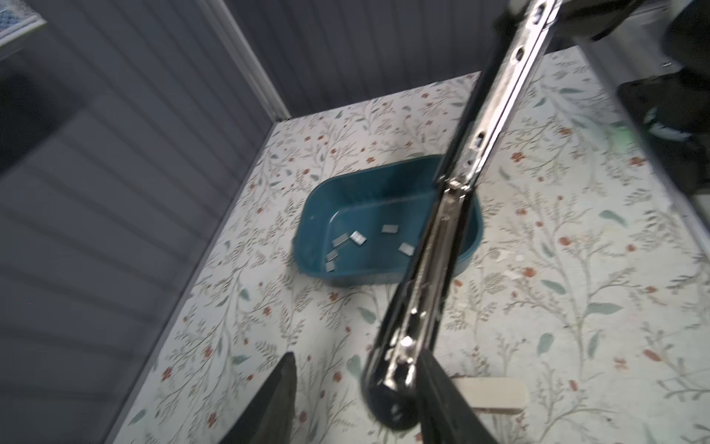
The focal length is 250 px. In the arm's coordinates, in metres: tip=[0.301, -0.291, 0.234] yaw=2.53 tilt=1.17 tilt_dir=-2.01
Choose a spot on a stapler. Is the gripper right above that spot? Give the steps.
Stapler: at (441, 239)
Going straight down, the gripper lands at: (384, 382)
Offset right in the image ≈ 0.043 m
Offset up in the image ≈ 0.071 m
Image right, in the arm's axes = (cos(yaw), sin(yaw)) = (cos(2.53), sin(2.53)) = (-0.819, 0.574)
Image up, in the arm's axes = (-sin(yaw), cos(yaw)) = (-0.574, -0.819)
Move = offset right × image right + offset up × image up = 0.043 × (-0.819, 0.574) + 0.071 × (-0.574, -0.819) = (-0.076, -0.033) m
New position = tip + move = (0.301, -0.291) + (-0.076, -0.033) = (0.225, -0.324) m
Length of the move = √((-0.076)² + (-0.033)²) = 0.083 m
Lined up (within 0.02 m)? 0.083 ≥ 0.02, so no
